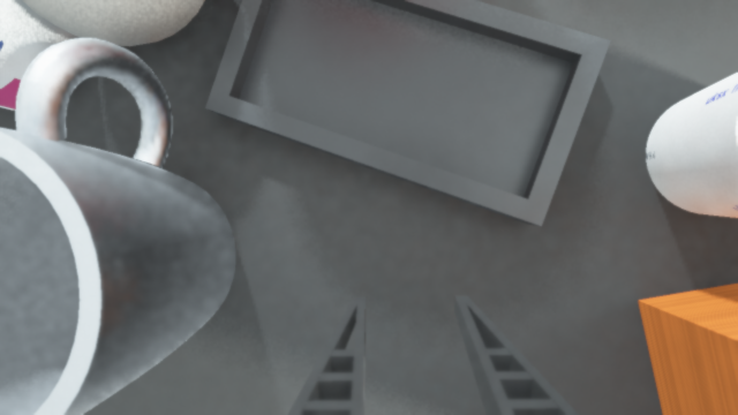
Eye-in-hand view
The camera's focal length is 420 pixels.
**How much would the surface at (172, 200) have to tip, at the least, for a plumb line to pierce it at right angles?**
87 deg.

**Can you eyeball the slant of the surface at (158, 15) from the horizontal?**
90 deg.

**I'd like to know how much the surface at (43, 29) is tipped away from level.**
90 deg.

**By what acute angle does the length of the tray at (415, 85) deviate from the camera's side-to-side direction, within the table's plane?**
20 deg.

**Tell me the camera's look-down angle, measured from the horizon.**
84 deg.

